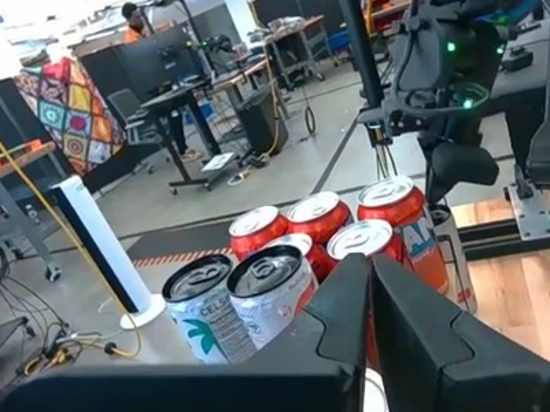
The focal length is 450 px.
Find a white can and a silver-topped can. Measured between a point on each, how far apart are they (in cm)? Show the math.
White can: at (273, 282), depth ≈ 27.9 cm
Silver-topped can: at (209, 323), depth ≈ 29.9 cm
Difference across the image ≈ 5.6 cm
Depth difference = 29.9 - 27.9 = 2.0 cm
Total distance = sqrt(difference across the image^2 + depth difference^2) = sqrt(5.6^2 + 2.0^2) = 5.9 cm
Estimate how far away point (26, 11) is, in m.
4.74
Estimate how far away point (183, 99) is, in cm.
408.4
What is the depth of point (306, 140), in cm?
446.7
